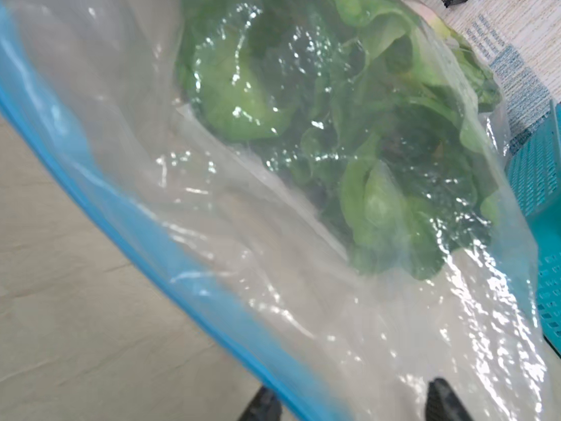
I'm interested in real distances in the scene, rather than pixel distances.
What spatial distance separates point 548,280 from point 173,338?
0.989ft

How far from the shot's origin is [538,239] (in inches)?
9.86

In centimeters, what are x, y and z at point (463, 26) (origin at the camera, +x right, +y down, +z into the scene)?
(32.4, -30.5, 54.9)

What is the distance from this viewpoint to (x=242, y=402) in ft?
0.492

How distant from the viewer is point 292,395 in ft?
0.505

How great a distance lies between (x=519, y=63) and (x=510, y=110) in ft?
0.248

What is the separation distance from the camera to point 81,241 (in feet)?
0.502

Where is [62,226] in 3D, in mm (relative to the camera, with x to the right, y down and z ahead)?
(-80, 6, 153)

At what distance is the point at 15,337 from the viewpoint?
0.430ft

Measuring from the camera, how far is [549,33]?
18.80 inches

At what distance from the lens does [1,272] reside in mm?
138

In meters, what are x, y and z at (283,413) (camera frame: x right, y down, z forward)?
(0.003, 0.084, 0.155)

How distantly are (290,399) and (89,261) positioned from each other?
3.80 inches

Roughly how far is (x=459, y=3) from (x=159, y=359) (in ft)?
2.116

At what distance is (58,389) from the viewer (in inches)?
5.07

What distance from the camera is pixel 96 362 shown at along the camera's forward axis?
5.37 inches
